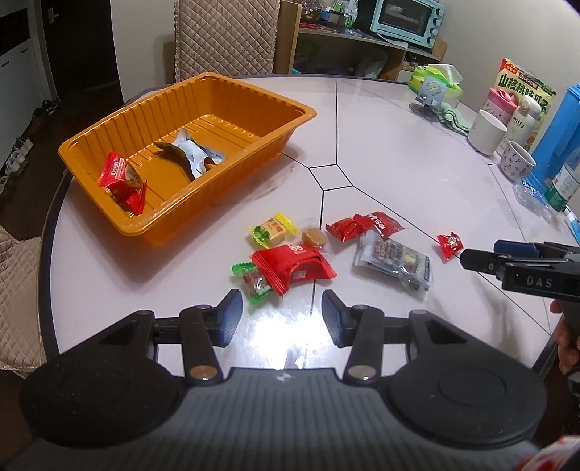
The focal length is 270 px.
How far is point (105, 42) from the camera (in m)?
1.695
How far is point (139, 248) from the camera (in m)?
0.251
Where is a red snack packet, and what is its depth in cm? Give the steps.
Position in the image: (285, 265)
Endpoints: (264, 274), (322, 255)
Span in the image = √((322 − 264)² + (274 − 255)²) = 61 px
Physical span ≈ 5.6 cm
Distance = focal length × physical span / span in the image = 270 × 5.6 / 61 = 24.8 cm
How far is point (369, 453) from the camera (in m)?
0.034
